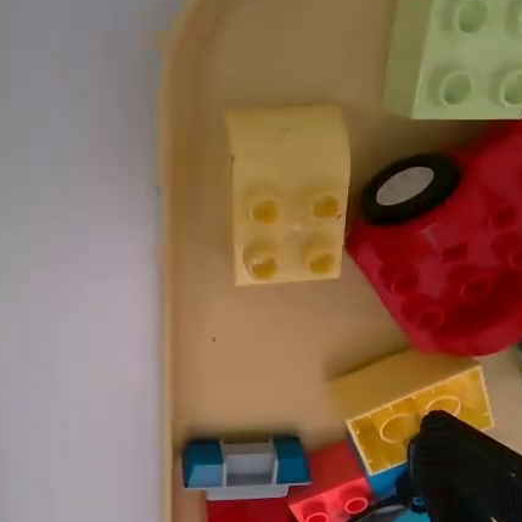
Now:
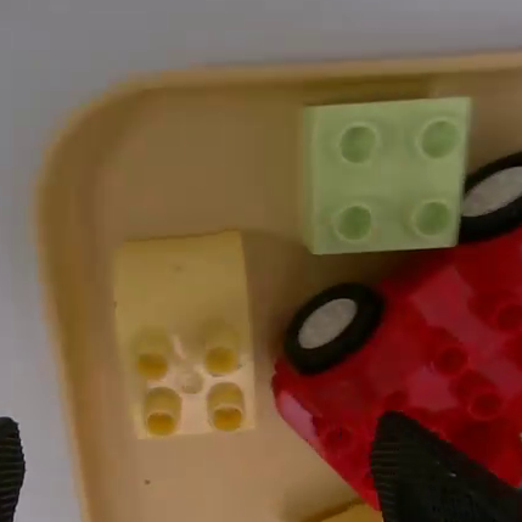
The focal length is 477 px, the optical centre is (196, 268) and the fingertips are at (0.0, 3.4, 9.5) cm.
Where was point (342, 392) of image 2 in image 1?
[415, 242]
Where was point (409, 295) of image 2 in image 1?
[481, 160]
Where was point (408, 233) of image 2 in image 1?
[495, 102]
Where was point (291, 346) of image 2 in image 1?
[368, 205]
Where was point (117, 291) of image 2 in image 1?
[233, 146]
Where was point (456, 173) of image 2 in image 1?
out of view
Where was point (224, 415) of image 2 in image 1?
[319, 260]
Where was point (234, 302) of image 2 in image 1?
[336, 159]
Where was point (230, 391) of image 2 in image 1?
[327, 239]
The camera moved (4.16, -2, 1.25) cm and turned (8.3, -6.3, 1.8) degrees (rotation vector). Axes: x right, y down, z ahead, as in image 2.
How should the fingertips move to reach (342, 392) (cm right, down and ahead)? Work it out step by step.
In image 1: (415, 242)
Lens distortion: small
Corrected for the turn = (415, 242) rotated by (-8.3, 6.3, -1.8) degrees = (483, 304)
Disparity in x = 483 − 342 = 141 px
Pixels from centre = 483 − 196 = 287 px
Depth = (focal length × move right − pixels from centre × move ahead) ÷ disparity = (477 × 4.16 − 287 × 1.25) ÷ 141 = (1984.32 − 358.75) ÷ 141 = 1625.57 ÷ 141 = 11.5 cm
Right of the camera = (x − centre x) × depth ÷ focal length = (342 − 196) × 11.5 ÷ 477 = 3.5 cm
Down from the camera = (y − centre y) × depth ÷ focal length = (392 − 268) × 11.5 ÷ 477 = 3.0 cm
Offset = (right, down, depth) − fingertips = (3.5, 3.0, 11.5) − (0.0, 3.4, 9.5) = (3.5, -0.4, 2.0) cm
Between the fingers? no
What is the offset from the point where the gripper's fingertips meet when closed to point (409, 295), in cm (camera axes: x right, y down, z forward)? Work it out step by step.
In image 1: (481, 160)
Lens distortion: small
Corrected for the turn = (481, 160) rotated by (-8.3, 6.3, -1.8) degrees = (546, 215)
Disparity in x = 546 − 409 = 137 px
Pixels from centre = 546 − 196 = 350 px
Depth = (focal length × move right − pixels from centre × move ahead) ÷ disparity = (477 × 4.16 − 350 × 1.25) ÷ 137 = (1984.32 − 437.5) ÷ 137 = 1546.82 ÷ 137 = 11.3 cm
Right of the camera = (x − centre x) × depth ÷ focal length = (409 − 196) × 11.3 ÷ 477 = 5.0 cm
Down from the camera = (y − centre y) × depth ÷ focal length = (295 − 268) × 11.3 ÷ 477 = 0.6 cm
Offset = (right, down, depth) − fingertips = (5.0, 0.6, 11.3) − (0.0, 3.4, 9.5) = (5.0, -2.8, 1.8) cm
Between the fingers? no
